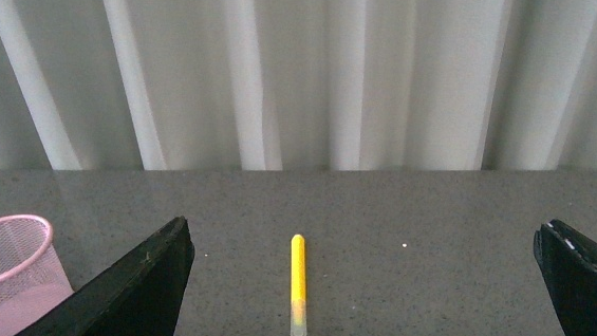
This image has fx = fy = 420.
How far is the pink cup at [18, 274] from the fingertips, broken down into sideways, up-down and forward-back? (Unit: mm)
left by 269 / down by 212 / forward by 173

